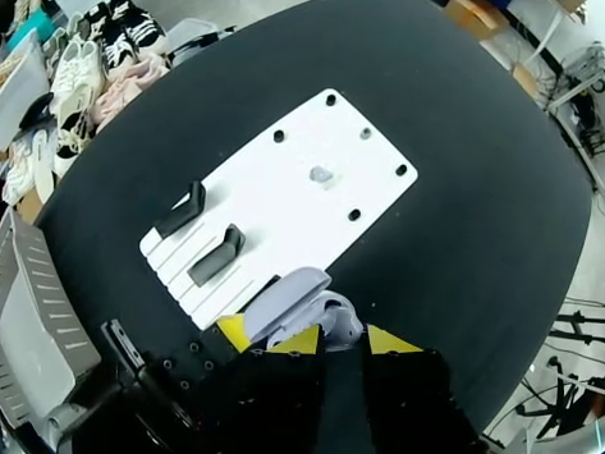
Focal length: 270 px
Who is nearer to the camera, the case at column 294, row 299 or the board at column 302, row 178? Answer in a sentence.
Answer: The closer one is the case.
I want to know how far point column 160, row 206 is from the camera. (in meters) Tell me briefly.
Answer: Somewhere near 0.282 metres.
Can you estimate how far the board at column 302, row 178 is from point column 344, row 229? (in meters) Answer in a sentence.
Answer: They're about 0.071 metres apart.
Find the real distance, not the image one, between point column 187, row 328 and the case at column 294, row 299. (in meters) Tell me briefly.
Answer: Close to 0.204 metres.
